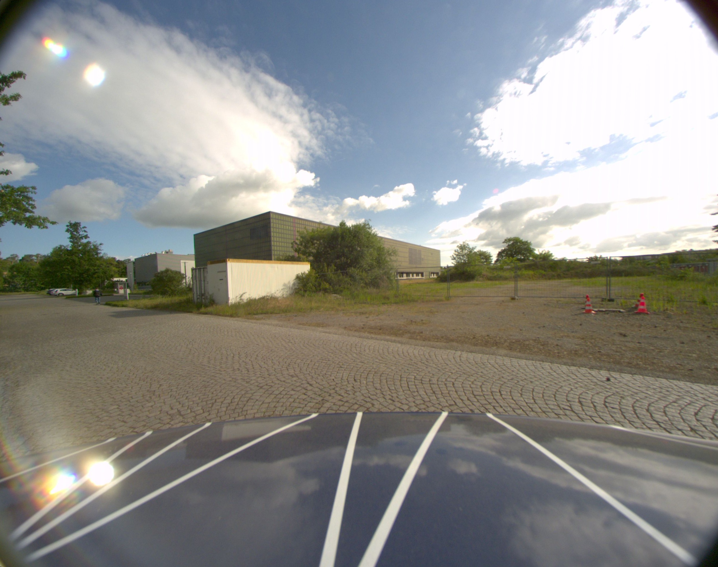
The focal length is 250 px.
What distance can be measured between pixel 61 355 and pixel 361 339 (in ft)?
25.2

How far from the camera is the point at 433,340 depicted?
6.52 meters

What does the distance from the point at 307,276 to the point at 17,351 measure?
39.6ft

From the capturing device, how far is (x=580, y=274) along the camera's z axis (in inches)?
2082

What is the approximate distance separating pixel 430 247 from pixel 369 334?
74777mm

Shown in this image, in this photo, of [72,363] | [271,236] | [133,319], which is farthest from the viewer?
[271,236]

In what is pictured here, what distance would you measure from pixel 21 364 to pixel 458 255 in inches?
2074

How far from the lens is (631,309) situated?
8959 mm

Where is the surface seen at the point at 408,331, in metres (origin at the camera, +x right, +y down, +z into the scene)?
(1.45, 1.37, 7.63)

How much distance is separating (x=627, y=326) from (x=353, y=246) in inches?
675

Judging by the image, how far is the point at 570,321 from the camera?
8023mm

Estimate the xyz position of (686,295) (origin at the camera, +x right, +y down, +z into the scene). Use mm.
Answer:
(17691, 505, 13685)

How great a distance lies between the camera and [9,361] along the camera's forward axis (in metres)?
6.14

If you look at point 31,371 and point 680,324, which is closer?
point 31,371

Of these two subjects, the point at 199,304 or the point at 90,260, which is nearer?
the point at 199,304

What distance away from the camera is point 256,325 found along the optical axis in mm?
9330

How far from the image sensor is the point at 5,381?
4739 millimetres

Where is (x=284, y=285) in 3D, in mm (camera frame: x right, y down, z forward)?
(-5022, -35, 16787)

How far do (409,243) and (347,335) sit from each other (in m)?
61.4

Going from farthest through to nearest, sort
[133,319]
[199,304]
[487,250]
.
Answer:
1. [487,250]
2. [199,304]
3. [133,319]

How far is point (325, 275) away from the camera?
19.6 m

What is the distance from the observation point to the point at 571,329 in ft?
23.4

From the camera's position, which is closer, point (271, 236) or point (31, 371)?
point (31, 371)
